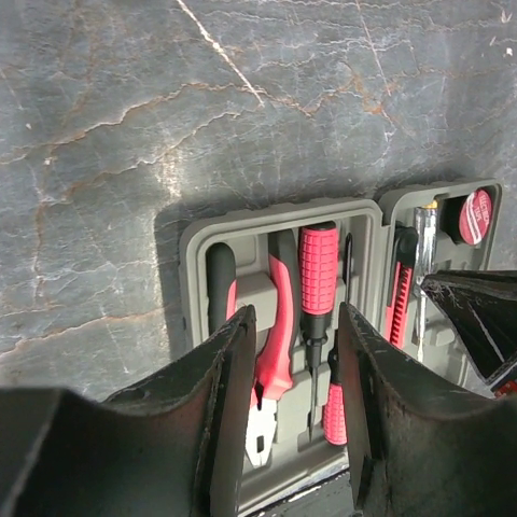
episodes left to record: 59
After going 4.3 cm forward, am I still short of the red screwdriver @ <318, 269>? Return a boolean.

True

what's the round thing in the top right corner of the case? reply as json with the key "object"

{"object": "roll of tape"}

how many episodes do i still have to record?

59 episodes

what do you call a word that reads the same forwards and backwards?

a palindrome

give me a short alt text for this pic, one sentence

an open grey case of red and black hand tools on a dark veined stone-look surface, with black gripper fingers in front.

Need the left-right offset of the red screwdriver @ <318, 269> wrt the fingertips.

1.2 cm right

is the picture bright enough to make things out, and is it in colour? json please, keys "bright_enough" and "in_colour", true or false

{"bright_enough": true, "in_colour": true}

